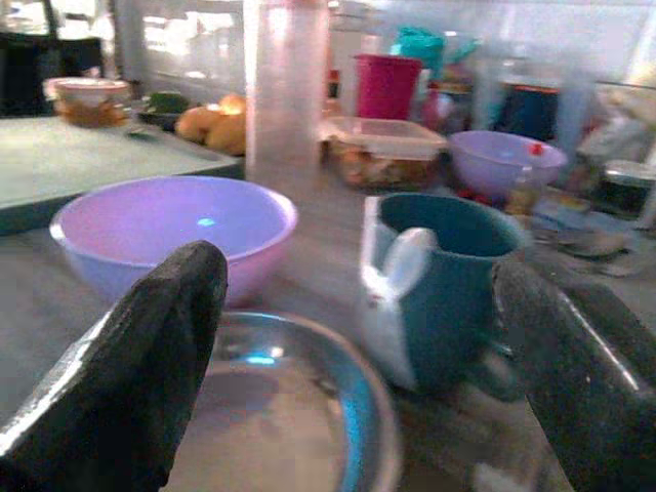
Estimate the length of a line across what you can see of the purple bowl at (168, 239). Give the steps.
Actual span ~ 11.8 cm
Edge pixels: (51, 235), (284, 243)
Apparent span = sqrt((284 - 51)**2 + (243 - 235)**2) = 233 px
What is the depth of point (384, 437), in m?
0.158
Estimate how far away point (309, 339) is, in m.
0.201
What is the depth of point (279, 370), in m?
0.195
